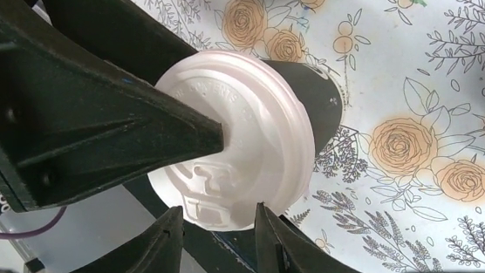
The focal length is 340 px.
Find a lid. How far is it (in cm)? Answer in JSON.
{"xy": [265, 162], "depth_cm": 15.0}
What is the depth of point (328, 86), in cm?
23.4
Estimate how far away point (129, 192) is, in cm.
42.8
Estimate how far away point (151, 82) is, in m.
0.195
